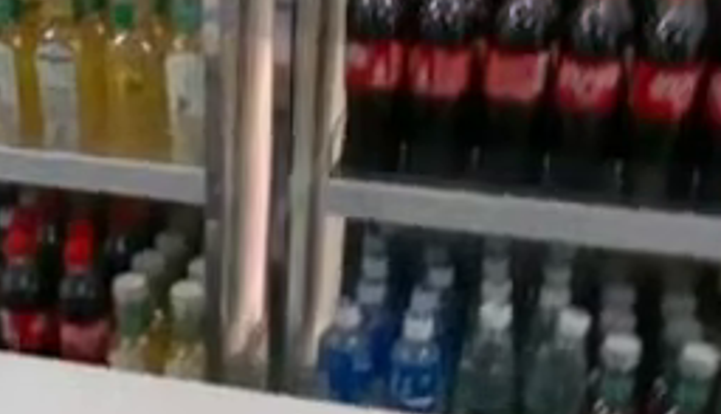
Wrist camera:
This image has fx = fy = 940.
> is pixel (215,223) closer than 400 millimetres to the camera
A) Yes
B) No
B)
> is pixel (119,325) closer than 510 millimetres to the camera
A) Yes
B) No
B)
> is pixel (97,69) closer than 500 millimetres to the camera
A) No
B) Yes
A)
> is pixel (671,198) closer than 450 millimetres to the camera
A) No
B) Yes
A)
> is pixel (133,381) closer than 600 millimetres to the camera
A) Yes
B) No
A)
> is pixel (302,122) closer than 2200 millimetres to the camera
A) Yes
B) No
A)
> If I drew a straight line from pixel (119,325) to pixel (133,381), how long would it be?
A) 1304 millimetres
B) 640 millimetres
B)
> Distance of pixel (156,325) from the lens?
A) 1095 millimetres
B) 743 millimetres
A)
